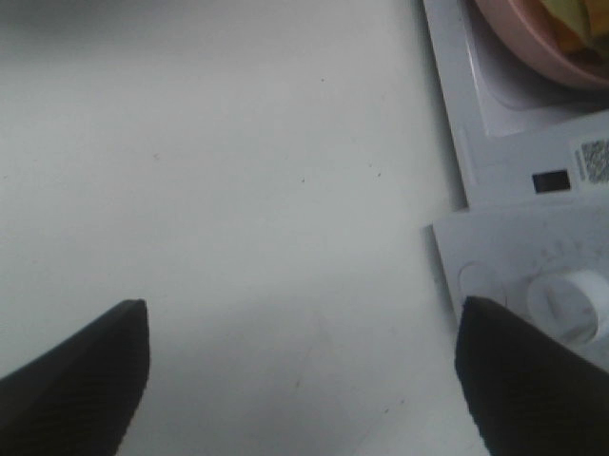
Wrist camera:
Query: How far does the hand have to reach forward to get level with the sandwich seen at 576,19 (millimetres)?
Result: 235 mm
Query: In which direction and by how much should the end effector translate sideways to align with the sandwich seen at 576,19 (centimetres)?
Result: right: 18.4 cm
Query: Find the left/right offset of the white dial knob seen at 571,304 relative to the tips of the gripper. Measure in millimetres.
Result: right: 125 mm
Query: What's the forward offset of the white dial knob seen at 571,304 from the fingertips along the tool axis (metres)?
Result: 0.087 m
